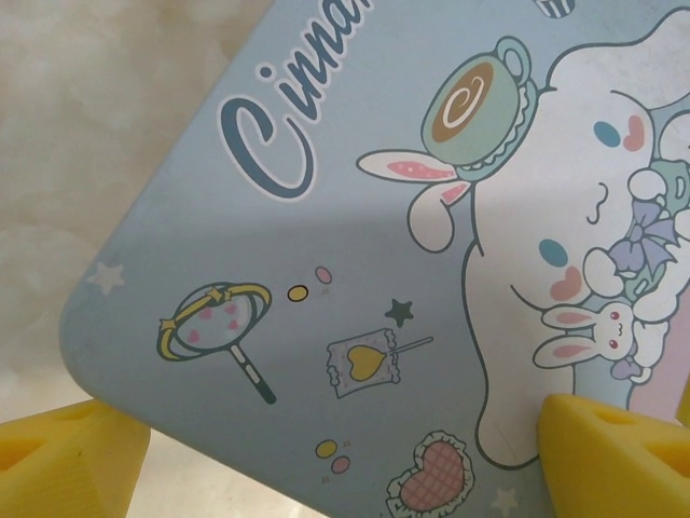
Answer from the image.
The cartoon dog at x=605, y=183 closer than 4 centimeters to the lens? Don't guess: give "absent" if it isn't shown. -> No
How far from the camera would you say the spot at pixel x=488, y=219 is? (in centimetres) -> Roughly 9.0 centimeters
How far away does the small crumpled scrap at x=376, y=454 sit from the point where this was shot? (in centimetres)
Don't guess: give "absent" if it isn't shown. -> absent
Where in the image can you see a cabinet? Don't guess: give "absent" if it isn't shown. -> absent
